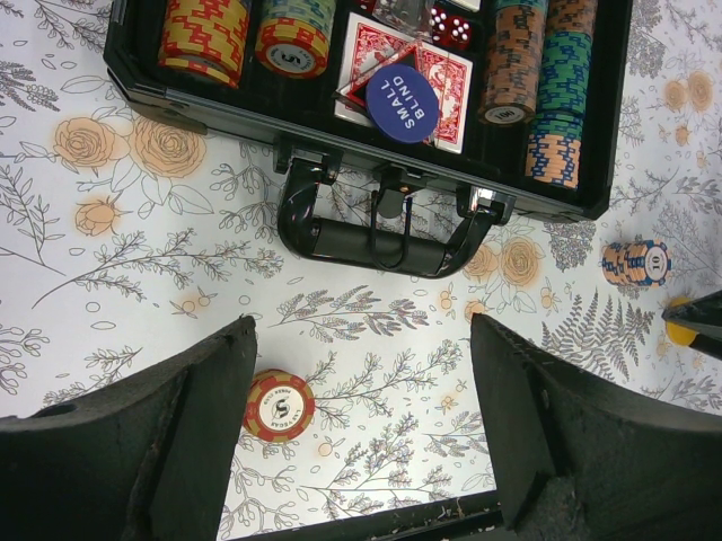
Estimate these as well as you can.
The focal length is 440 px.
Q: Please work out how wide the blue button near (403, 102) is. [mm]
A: Around 48 millimetres.
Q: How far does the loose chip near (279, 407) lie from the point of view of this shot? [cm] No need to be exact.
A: Around 25 centimetres.
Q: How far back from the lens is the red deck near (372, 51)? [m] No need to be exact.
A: Around 0.27 metres.
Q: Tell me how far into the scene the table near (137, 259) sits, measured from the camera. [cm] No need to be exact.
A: Around 24 centimetres.
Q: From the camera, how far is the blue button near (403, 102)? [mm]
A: Around 258 millimetres.
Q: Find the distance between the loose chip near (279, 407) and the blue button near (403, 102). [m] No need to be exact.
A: Around 0.19 metres.
